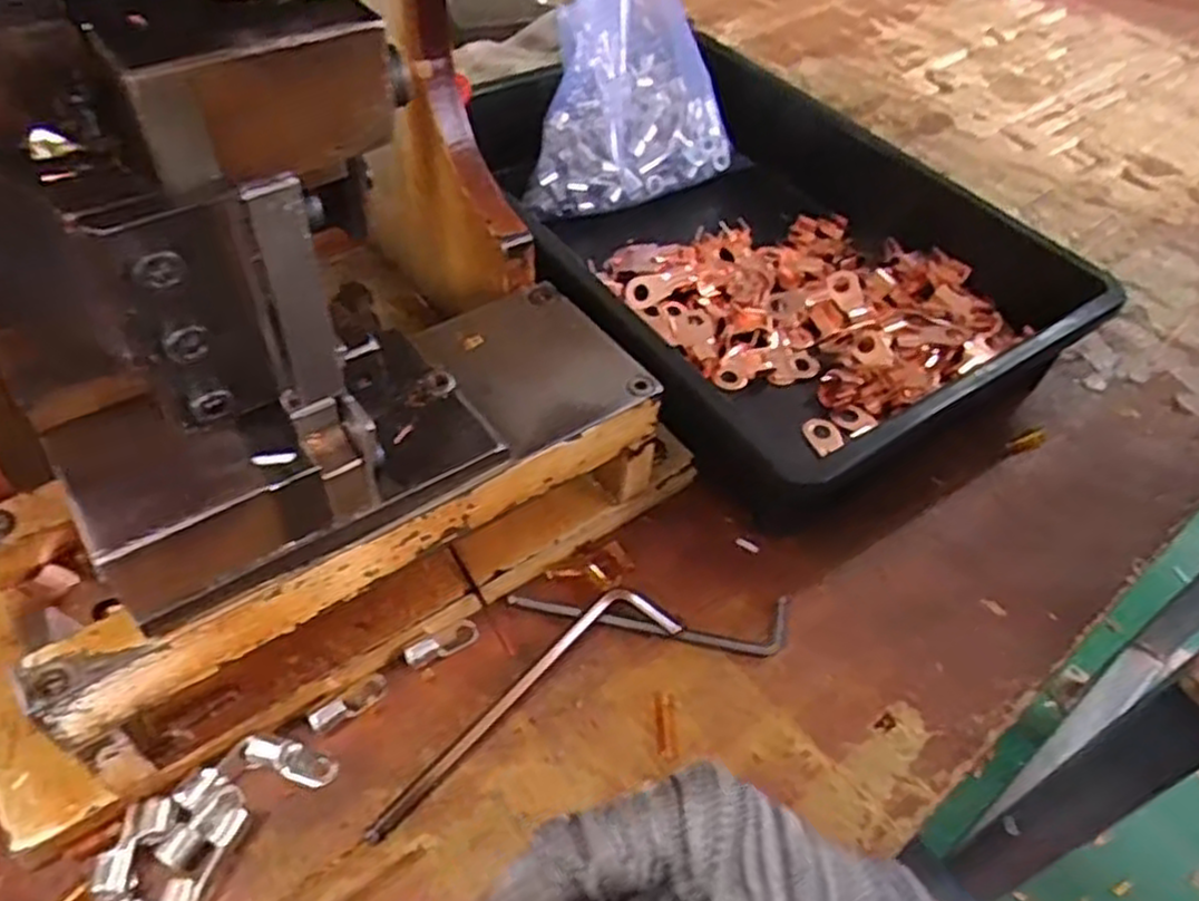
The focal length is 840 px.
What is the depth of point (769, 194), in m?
0.45
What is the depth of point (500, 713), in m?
0.33
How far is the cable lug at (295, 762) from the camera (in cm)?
31.6
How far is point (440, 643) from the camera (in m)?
0.35
